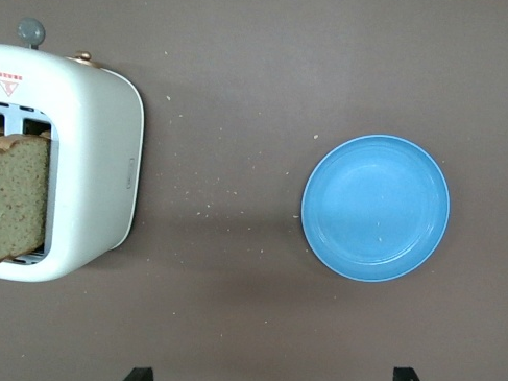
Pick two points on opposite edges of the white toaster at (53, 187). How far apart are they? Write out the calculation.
Actual span: about 21.1 cm
Opposite edges: (53, 55), (53, 278)
Span in pixels = 278 - 55 = 223 px
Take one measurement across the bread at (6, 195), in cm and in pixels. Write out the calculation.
Actual span: about 10.7 cm
Opposite edges: (6, 136), (6, 258)
Span in pixels = 258 - 136 = 122 px
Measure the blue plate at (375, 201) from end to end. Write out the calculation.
Actual span: about 19.7 cm
Opposite edges: (322, 261), (428, 155)
Span in pixels = sqrt((428 - 322)^2 + (261 - 155)^2) = 150 px
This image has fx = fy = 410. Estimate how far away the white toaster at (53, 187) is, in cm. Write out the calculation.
Distance = focal length * actual span / span in pixels = 410 * 21.1 / 223 = 38.8 cm
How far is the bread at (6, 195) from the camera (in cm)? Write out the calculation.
Distance = focal length * actual span / span in pixels = 410 * 10.7 / 122 = 36.0 cm
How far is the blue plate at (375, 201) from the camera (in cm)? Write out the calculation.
Distance = focal length * actual span / span in pixels = 410 * 19.7 / 150 = 53.8 cm
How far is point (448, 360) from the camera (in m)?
0.61
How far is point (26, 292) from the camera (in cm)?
56.5
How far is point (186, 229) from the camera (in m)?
0.56
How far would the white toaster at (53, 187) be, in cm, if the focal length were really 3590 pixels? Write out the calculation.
Distance = focal length * actual span / span in pixels = 3590 * 21.1 / 223 = 339.7 cm
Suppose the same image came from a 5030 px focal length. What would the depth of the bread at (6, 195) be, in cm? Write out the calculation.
Distance = focal length * actual span / span in pixels = 5030 * 10.7 / 122 = 441.2 cm
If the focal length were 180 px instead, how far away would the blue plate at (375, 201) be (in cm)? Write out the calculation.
Distance = focal length * actual span / span in pixels = 180 * 19.7 / 150 = 23.6 cm
